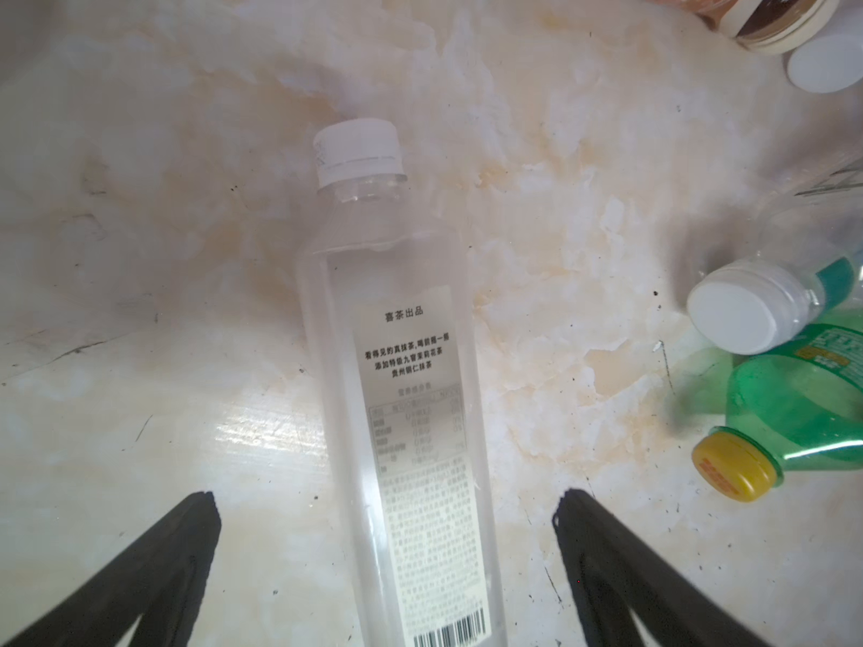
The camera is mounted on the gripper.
If the gripper moved sideways into the green-labelled bottle at (811,396), which side of the gripper, right or left, would lead into the contact, as the camera sees it? -> Right
If the left side of the image is trimmed away right up to the gripper, is the green-labelled bottle at (811,396) removed? -> No
